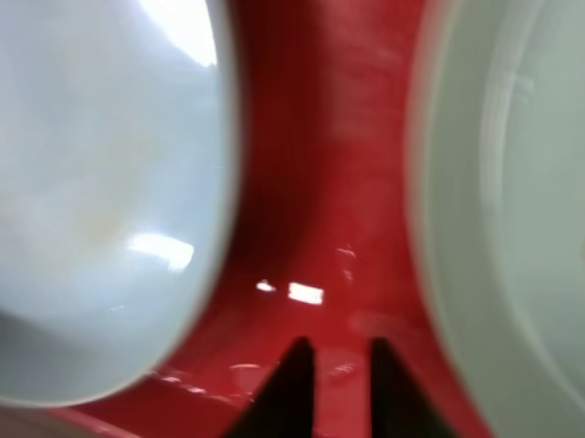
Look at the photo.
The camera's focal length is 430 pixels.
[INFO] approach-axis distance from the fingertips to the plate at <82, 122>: 0.038m
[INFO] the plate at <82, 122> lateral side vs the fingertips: left
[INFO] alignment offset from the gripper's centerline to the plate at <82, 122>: left: 0.068m, up: 0.043m
